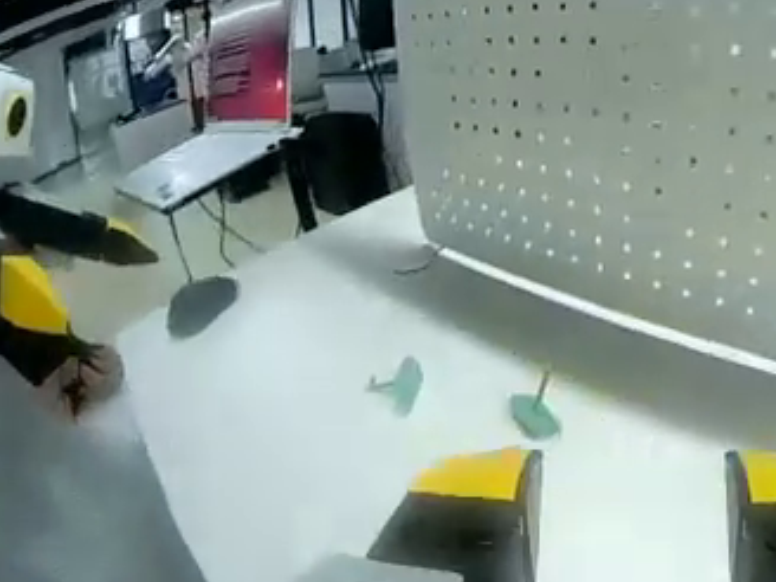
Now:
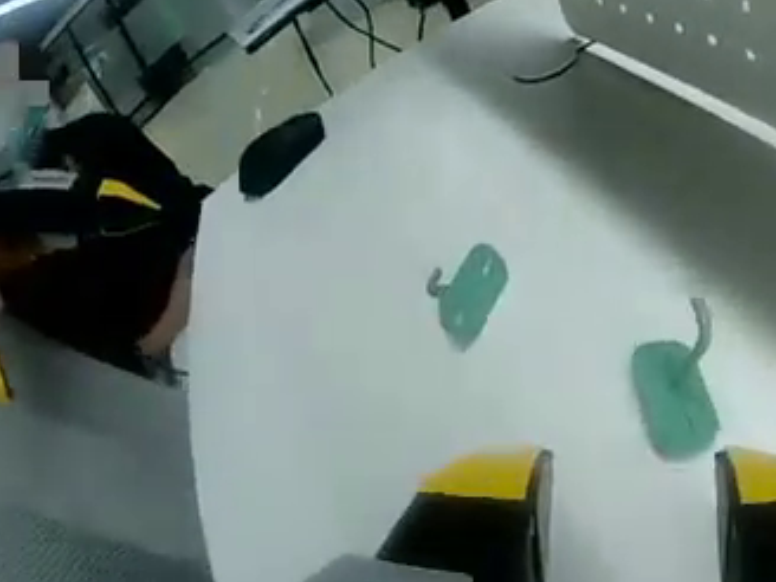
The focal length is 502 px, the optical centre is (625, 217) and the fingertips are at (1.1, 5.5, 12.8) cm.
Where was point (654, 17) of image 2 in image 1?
[491, 232]
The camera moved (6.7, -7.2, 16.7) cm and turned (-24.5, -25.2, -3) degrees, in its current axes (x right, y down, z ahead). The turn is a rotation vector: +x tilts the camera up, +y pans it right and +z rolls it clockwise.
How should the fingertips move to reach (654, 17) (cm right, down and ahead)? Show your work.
Match in image 1: (491, 232)
Lens distortion: too large to triangulate
Estimated depth ≈ 27.1 cm
Right of the camera ≈ 1.6 cm
Down from the camera ≈ -11.4 cm
From the fingertips = (right, down, depth) - fingertips = (1.6, -11.4, 27.1) - (1.1, 5.5, 12.8) = (0.5, -16.9, 14.3) cm
Is that point where the fingertips would close? no
